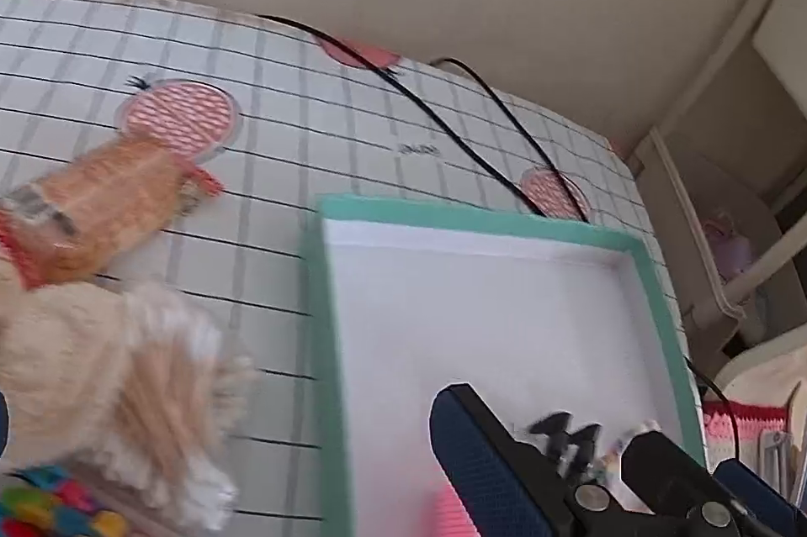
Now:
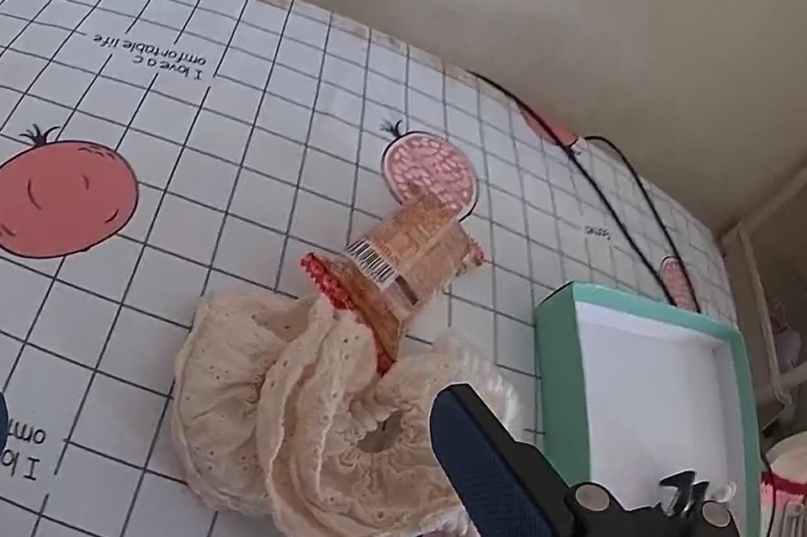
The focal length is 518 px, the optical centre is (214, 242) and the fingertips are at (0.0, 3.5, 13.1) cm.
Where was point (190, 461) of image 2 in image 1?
out of view
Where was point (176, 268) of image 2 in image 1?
out of view
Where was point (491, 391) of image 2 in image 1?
[167, 322]
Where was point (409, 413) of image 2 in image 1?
[4, 340]
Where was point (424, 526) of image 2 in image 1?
[18, 458]
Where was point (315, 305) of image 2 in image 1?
out of view
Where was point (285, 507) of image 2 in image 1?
out of view
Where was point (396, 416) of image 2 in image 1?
out of view
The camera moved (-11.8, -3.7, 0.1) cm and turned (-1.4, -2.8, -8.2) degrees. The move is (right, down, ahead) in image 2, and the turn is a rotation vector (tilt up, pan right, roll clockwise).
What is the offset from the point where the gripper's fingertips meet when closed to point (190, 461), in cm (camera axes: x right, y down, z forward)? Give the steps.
Same point in image 1: out of view, so can't triangulate
Depth ~ 16.0 cm
Right of the camera ~ -0.8 cm
Down from the camera ~ 7.3 cm
Offset = (right, down, depth) - fingertips = (-0.8, 7.3, 16.0) - (0.0, 3.5, 13.1) = (-0.8, 3.8, 2.9) cm
Between the fingers? no
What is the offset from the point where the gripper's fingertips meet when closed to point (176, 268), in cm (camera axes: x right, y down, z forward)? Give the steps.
Same point in image 1: out of view, so can't triangulate
Depth ~ 21.2 cm
Right of the camera = (x - centre x) * depth / focal length = (176 - 214) * 21.2 / 518 = -1.6 cm
Down from the camera = (y - centre y) * depth / focal length = (268 - 242) * 21.2 / 518 = 1.1 cm
Offset = (right, down, depth) - fingertips = (-1.6, 1.1, 21.2) - (0.0, 3.5, 13.1) = (-1.6, -2.4, 8.1) cm
Between the fingers? no
